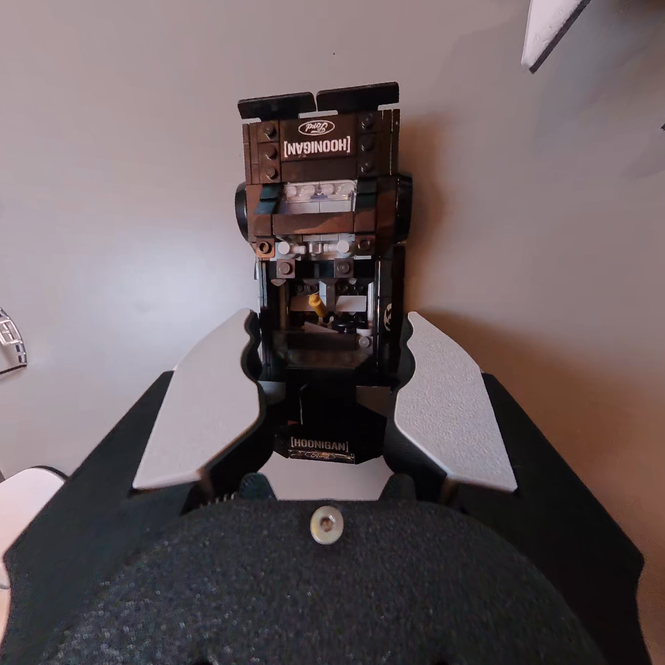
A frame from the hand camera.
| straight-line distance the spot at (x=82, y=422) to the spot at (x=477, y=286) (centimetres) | 26 |
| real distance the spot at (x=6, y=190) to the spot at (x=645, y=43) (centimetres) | 33 |
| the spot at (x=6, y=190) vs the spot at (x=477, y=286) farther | spot at (x=6, y=190) |
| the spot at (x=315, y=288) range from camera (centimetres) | 13 |
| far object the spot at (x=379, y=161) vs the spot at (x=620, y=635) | spot at (x=379, y=161) |
